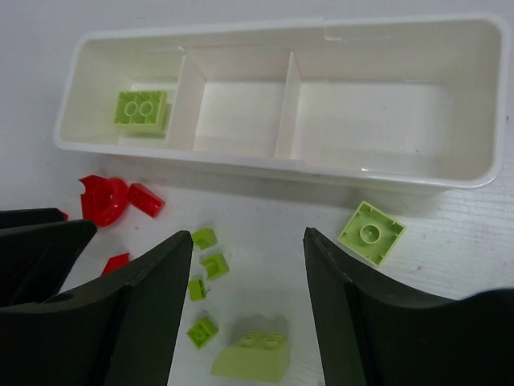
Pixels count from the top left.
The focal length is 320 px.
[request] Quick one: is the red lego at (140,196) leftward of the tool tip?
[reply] Yes.
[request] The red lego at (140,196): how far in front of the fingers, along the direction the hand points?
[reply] 9.2 cm.
